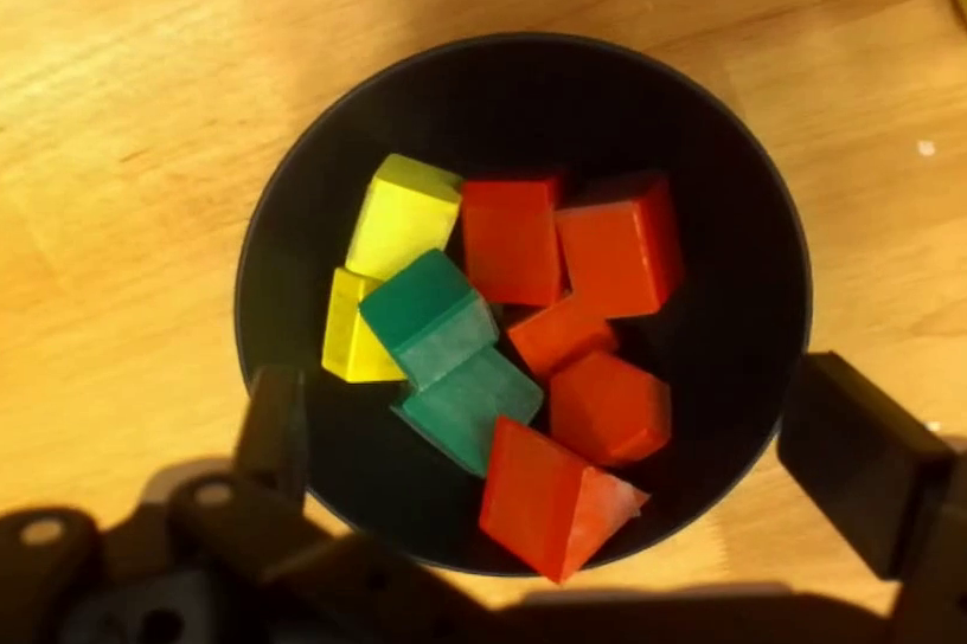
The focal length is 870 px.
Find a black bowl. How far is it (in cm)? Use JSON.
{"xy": [506, 103], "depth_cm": 28.0}
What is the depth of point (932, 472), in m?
0.117
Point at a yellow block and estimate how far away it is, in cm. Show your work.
Location: (411, 204)
Endpoints: (387, 278), (424, 165)
Apparent size = √((424 − 387)² + (278 − 165)²) = 119 px
Actual size ≈ 3.9 cm
Distance from the camera = focal length × actual size ÷ apparent size = 870 × 3.9 ÷ 119 = 28.5 cm
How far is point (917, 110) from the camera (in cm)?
28.4
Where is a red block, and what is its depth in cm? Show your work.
Location: (616, 224)
Endpoints: (566, 259), (677, 237)
Apparent size = √((677 − 566)² + (259 − 237)²) = 113 px
Actual size ≈ 3.6 cm
Distance from the camera = focal length × actual size ÷ apparent size = 870 × 3.6 ÷ 113 = 27.7 cm
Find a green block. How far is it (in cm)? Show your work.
Location: (485, 390)
Endpoints: (436, 445), (509, 362)
Apparent size = √((509 − 436)² + (445 − 362)²) = 111 px
Actual size ≈ 3.8 cm
Distance from the camera = focal length × actual size ÷ apparent size = 870 × 3.8 ÷ 111 = 29.8 cm
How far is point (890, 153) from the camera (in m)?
0.289
